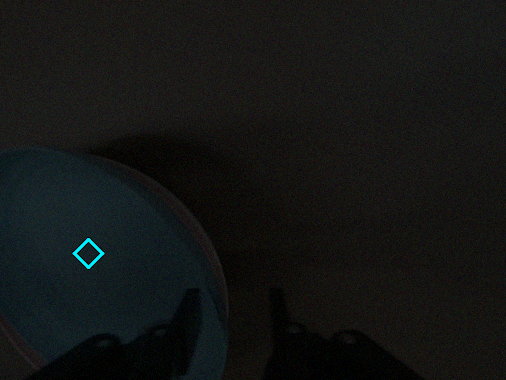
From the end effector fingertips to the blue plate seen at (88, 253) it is 11 cm.
